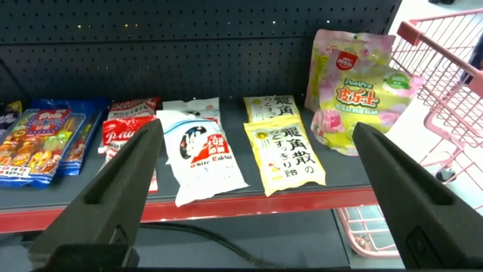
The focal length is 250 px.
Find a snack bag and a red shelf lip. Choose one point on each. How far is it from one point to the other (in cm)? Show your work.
Snack bag: at (285, 157), depth ≈ 50.0 cm
Red shelf lip: at (24, 221), depth ≈ 45.8 cm
Difference in the image plane ≈ 49.9 cm
Depth difference = 50.0 - 45.8 = 4.2 cm
Total distance = √(difference in the image plane² + depth difference²) = √(49.9² + 4.2²) = 50.1 cm
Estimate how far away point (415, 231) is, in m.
0.083
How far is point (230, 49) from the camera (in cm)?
55.2
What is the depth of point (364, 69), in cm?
46.7
